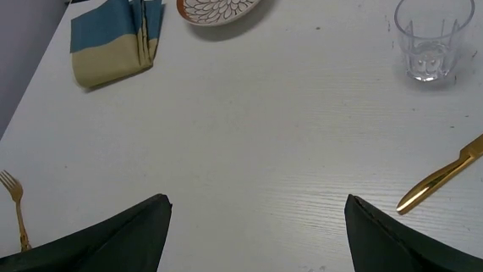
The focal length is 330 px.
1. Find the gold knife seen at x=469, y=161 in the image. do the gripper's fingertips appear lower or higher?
lower
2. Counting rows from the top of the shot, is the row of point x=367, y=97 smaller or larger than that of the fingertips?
smaller
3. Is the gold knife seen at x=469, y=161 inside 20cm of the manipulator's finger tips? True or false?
false
